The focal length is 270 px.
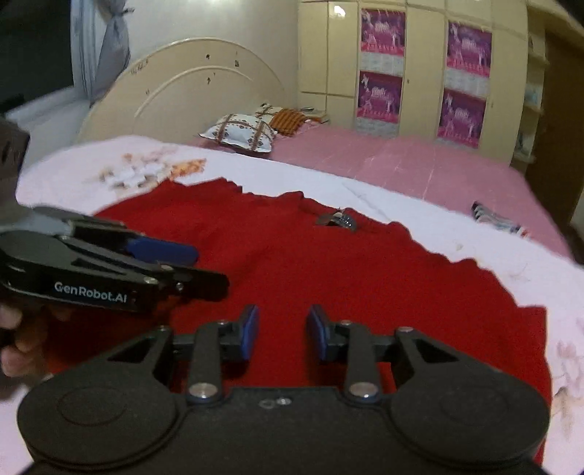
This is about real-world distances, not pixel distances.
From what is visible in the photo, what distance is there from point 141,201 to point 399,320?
29.6 cm

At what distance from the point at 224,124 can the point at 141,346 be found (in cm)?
138.8

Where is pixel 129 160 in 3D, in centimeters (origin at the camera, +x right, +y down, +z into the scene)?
(-31.6, -18.4, 46.4)

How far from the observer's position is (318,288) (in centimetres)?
18.1

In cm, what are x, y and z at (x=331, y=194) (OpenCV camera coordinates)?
(5.6, -7.3, 33.6)

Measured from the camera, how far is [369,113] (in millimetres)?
2102

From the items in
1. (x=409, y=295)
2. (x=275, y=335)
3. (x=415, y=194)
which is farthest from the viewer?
(x=415, y=194)

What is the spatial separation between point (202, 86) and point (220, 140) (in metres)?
0.466

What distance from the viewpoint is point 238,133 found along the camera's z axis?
1.253 m

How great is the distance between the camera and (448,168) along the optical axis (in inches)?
43.87

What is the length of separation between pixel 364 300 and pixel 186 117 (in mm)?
1544

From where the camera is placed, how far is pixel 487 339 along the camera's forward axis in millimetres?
140

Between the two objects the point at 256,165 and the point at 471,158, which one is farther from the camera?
the point at 471,158

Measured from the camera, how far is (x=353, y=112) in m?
2.167

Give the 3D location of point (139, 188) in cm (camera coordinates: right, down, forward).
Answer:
(-22.3, -9.6, 36.4)

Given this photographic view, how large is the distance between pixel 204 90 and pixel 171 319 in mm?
1620

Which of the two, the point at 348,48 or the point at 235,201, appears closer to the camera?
the point at 235,201

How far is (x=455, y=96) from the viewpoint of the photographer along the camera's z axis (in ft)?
5.395

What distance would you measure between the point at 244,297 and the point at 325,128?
6.322 feet

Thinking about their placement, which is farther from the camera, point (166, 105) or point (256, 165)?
point (166, 105)

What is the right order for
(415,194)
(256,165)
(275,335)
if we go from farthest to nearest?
1. (415,194)
2. (256,165)
3. (275,335)

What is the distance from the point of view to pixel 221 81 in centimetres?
143.4

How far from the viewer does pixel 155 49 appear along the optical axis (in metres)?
1.005
